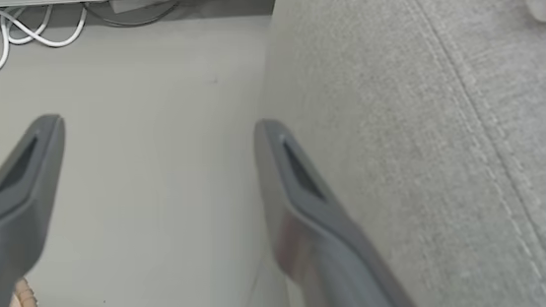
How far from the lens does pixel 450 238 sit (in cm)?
18.1

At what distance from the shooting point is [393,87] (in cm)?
22.5

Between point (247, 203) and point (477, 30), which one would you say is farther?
point (247, 203)

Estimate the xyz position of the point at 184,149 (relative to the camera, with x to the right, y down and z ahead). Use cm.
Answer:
(-10.8, -0.5, 58.5)

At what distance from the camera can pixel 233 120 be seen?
0.622m

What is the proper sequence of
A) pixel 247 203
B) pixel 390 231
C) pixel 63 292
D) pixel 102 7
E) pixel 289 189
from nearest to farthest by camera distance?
pixel 289 189
pixel 390 231
pixel 63 292
pixel 247 203
pixel 102 7

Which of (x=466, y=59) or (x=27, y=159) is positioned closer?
(x=27, y=159)

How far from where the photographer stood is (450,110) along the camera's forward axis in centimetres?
19.9

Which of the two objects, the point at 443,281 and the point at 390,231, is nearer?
the point at 443,281

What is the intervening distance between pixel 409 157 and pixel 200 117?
17.33 inches

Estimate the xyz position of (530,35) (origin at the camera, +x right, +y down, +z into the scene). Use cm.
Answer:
(9.6, -4.5, 20.2)

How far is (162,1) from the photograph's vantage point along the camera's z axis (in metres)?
0.748

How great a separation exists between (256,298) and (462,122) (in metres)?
0.338

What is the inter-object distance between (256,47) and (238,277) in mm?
355

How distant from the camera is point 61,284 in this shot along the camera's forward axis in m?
0.461

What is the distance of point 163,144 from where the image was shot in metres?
0.584

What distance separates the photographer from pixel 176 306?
1.533 feet

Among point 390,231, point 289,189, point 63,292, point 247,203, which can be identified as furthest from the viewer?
point 247,203

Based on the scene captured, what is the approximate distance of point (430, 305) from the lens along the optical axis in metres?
0.180

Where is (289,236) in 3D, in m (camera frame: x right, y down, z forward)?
(0.002, 0.014, 0.085)

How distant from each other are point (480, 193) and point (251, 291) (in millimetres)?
343

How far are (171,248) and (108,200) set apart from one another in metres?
0.094

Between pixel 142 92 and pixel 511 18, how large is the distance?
50.3 cm
